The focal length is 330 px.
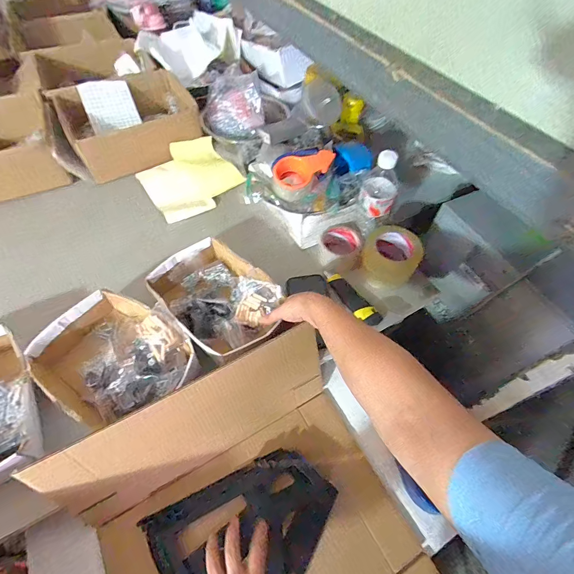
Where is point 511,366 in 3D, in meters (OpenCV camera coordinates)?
(0.536, 0.189, 0.797)

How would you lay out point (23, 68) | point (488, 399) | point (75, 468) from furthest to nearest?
point (23, 68), point (488, 399), point (75, 468)

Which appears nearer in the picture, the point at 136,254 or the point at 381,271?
the point at 381,271

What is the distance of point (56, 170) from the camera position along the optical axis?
2.787 ft

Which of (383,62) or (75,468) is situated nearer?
(75,468)

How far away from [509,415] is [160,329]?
692 mm

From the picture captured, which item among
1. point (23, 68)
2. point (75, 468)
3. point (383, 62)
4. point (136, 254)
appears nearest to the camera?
point (75, 468)

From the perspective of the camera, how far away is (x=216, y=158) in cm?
95.4

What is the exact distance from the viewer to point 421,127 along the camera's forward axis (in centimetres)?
57.2

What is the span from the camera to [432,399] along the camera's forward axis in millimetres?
340

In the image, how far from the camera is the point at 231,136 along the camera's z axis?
0.96 meters

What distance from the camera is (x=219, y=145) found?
3.195 ft

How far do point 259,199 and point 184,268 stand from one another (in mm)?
219

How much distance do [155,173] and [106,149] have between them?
0.12 metres

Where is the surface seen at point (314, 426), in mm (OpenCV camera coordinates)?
(51, 262, 625)

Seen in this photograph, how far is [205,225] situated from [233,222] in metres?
0.07

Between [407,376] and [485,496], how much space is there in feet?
0.42

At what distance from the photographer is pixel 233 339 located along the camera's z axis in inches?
24.29

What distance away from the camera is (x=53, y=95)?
900mm

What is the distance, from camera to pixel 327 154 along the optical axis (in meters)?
0.71

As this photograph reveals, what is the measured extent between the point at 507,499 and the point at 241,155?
78.5 centimetres

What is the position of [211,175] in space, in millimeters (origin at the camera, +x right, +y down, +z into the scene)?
(-203, -300, 894)

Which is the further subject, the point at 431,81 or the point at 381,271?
the point at 381,271
